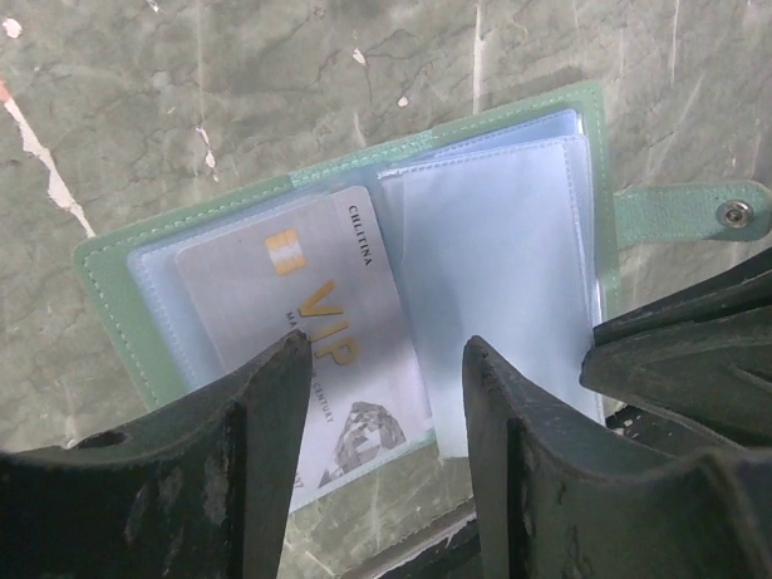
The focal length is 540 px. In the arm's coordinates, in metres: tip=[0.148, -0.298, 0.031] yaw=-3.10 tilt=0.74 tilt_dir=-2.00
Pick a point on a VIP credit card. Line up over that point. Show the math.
VIP credit card: at (293, 271)
Going straight down, the gripper lands at: (369, 328)
Offset right in the picture ≈ -0.022 m
Offset up in the picture ≈ 0.019 m
Picture right, in the arm's axes = (cos(yaw), sin(yaw)) = (cos(-3.10), sin(-3.10)) = (-0.999, -0.042)
Picture up, in the arm's axes = (-sin(yaw), cos(yaw)) = (0.042, -0.999)
Move = offset right * picture right + offset up * picture up = -0.022 * (-0.999, -0.042) + 0.019 * (0.042, -0.999) = (0.023, -0.018) m
Goal = tip + move = (0.148, -0.298) + (0.023, -0.018) = (0.171, -0.316) m
Distance to move = sqrt(0.023^2 + (-0.018)^2) = 0.029 m
Lined up already (within 0.02 m)? 0.029 >= 0.02, so no
